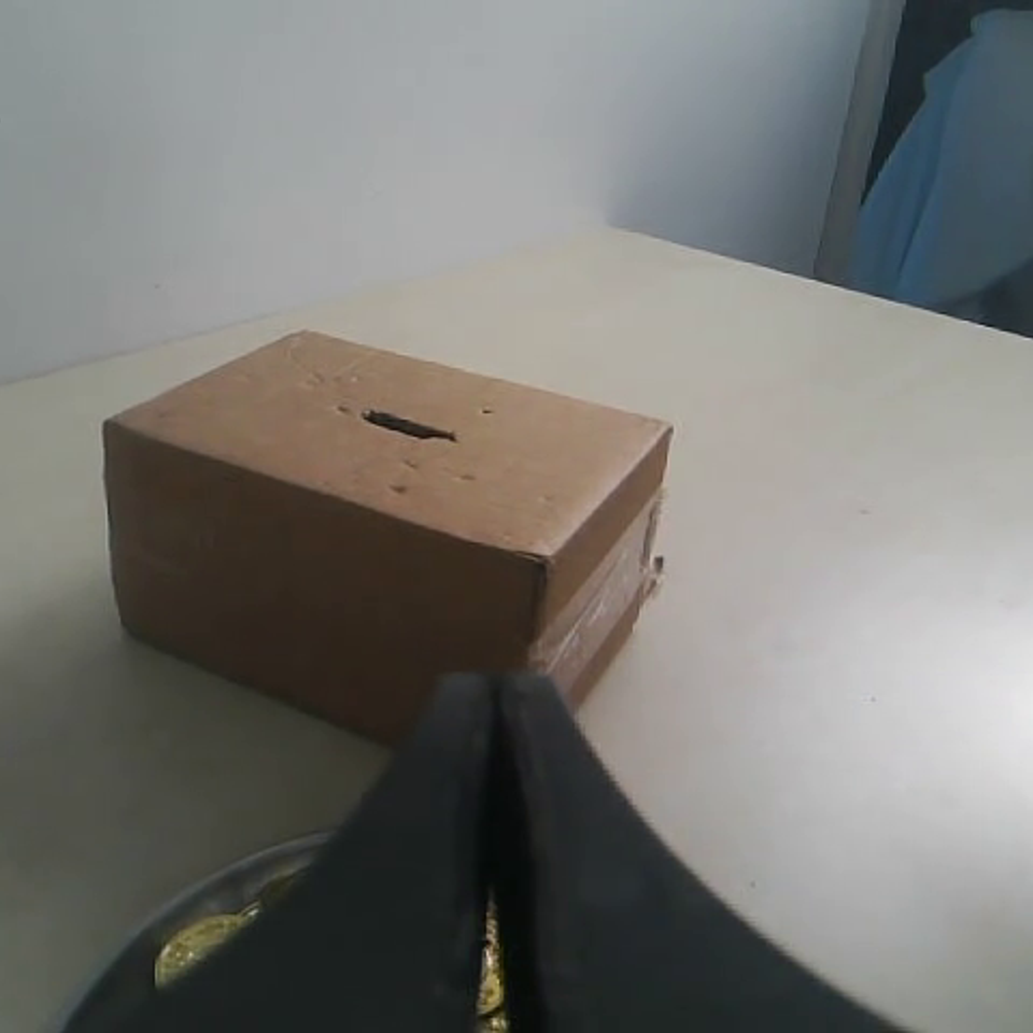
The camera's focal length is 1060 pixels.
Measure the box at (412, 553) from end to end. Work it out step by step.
True size ≈ 22.9 cm
Opposite edges: (105, 475), (637, 610)
Apparent size = √((637 - 105)² + (610 - 475)²) = 549 px
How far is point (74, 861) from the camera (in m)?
0.356
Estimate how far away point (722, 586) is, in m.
0.524
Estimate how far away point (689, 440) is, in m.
0.670
